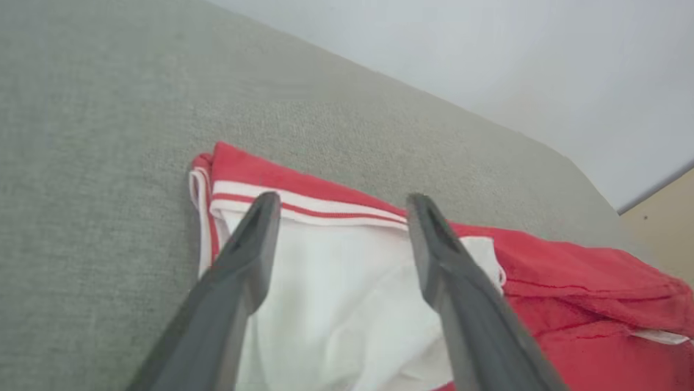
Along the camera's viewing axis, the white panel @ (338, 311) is 150 millimetres out.
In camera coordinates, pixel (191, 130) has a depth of 190 millimetres.
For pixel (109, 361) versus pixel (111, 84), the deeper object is pixel (111, 84).
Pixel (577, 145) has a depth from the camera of 919 millimetres.
